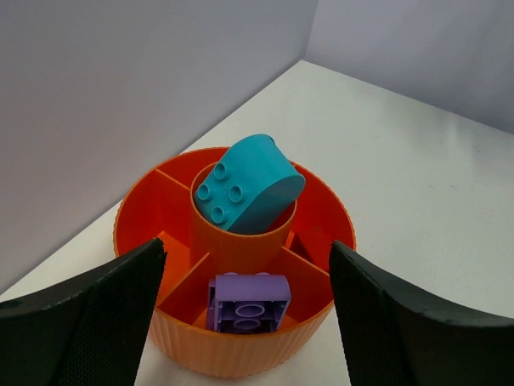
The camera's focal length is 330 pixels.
### If a level laser beam moves downward across the image from its top, which of the purple lego at column 246, row 303 or the teal-blue lego at column 254, row 183 does it cross first?
the teal-blue lego

### If the gripper ignored the item closer to the image's bottom edge, which of the teal-blue lego at column 254, row 183 or the purple lego at column 246, row 303 would it pick?
the teal-blue lego

